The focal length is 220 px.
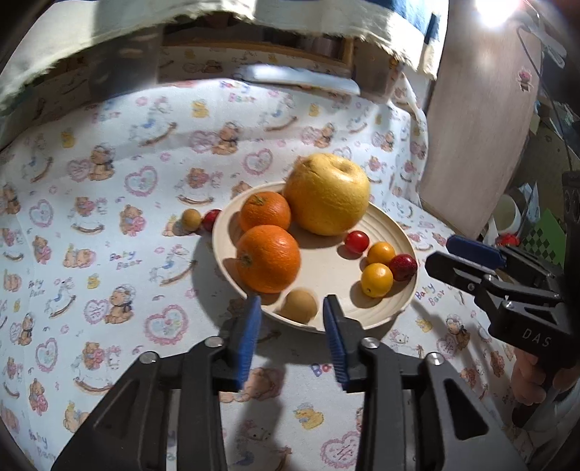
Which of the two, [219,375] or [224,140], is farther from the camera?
[224,140]

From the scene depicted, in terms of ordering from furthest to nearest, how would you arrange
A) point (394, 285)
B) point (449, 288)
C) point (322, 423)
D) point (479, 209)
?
point (479, 209)
point (449, 288)
point (394, 285)
point (322, 423)

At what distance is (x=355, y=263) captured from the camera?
0.690ft

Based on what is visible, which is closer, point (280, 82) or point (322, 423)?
point (322, 423)

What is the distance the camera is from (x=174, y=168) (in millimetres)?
197

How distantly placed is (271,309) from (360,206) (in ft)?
0.409

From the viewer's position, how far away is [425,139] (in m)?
0.332

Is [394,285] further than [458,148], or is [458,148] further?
[458,148]

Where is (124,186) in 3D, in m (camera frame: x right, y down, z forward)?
(-0.164, -0.051, 0.174)

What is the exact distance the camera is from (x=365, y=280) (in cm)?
17.4

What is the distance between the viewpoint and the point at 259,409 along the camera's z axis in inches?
4.18

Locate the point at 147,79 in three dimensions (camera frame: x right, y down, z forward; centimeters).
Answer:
(-13.7, -15.3, 14.4)

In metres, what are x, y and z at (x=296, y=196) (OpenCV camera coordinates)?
(0.006, -0.037, 0.208)

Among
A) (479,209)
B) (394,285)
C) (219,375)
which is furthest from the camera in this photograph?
(479,209)

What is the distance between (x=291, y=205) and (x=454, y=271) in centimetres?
15.3

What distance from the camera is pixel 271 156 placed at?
253 mm

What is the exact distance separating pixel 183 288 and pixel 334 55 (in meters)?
0.466

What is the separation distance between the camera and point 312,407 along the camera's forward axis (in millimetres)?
111

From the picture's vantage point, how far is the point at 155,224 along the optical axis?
20.9 centimetres

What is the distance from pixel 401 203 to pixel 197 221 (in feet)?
1.213

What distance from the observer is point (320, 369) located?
0.436 ft

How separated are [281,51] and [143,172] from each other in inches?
11.64

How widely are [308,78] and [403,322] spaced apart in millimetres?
261
